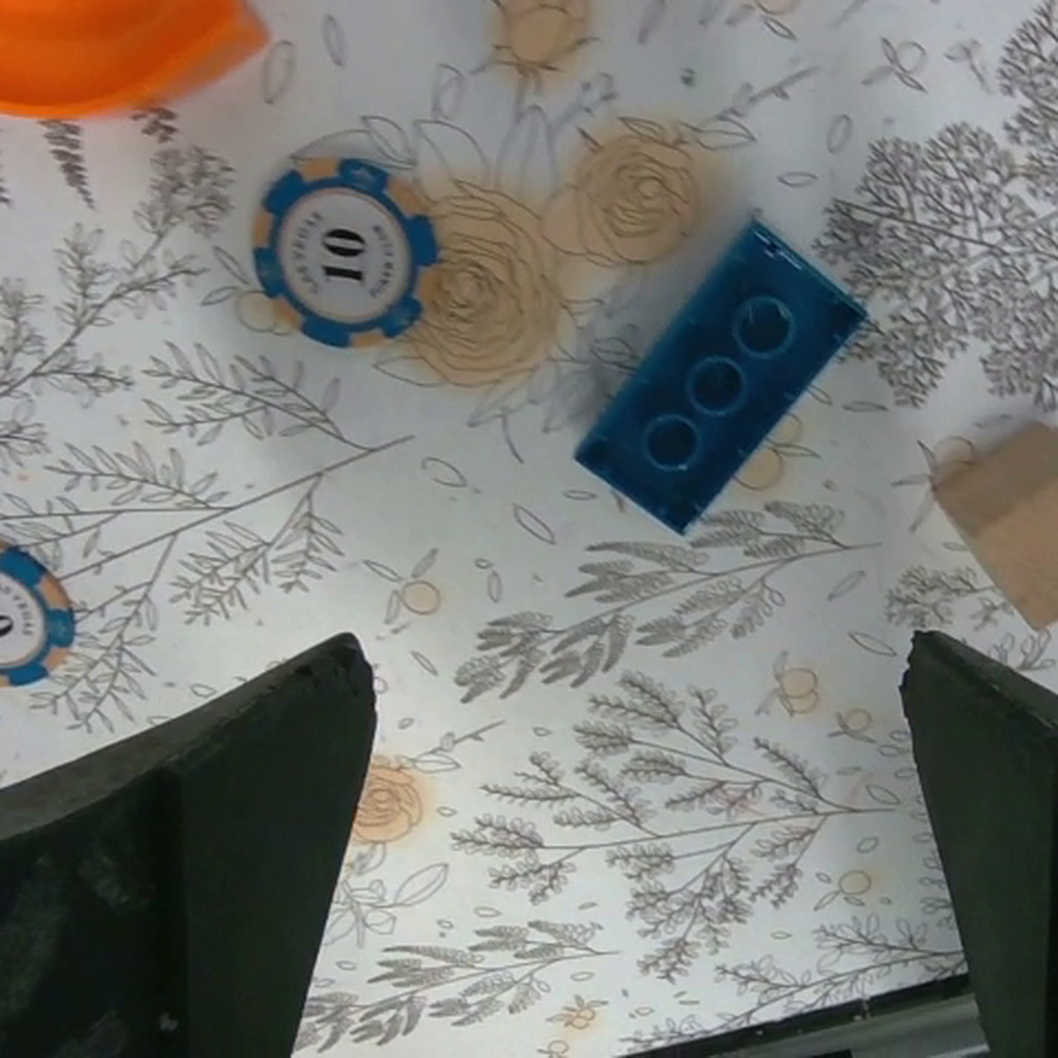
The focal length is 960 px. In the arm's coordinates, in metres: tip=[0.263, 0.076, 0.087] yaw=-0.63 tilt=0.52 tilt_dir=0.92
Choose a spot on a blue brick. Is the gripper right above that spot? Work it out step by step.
Blue brick: pixel (768, 320)
Going straight down, the gripper lands at: (639, 510)
Gap right in the picture ≈ 0.028 m
Gap up in the picture ≈ 0.041 m
Picture right, in the arm's axes = (cos(yaw), sin(yaw)) = (cos(-0.63), sin(-0.63)) = (0.808, -0.589)
Picture up, in the arm's axes = (-sin(yaw), cos(yaw)) = (0.589, 0.808)
Move = gap right × picture right + gap up × picture up = 0.028 × (0.808, -0.589) + 0.041 × (0.589, 0.808) = (0.047, 0.017) m
Target = tip + move = (0.263, 0.076) + (0.047, 0.017) = (0.310, 0.093) m
Length of the move = √(0.047² + 0.017²) = 0.050 m
Lined up (within 0.02 m)? 0.050 ≥ 0.02, so no
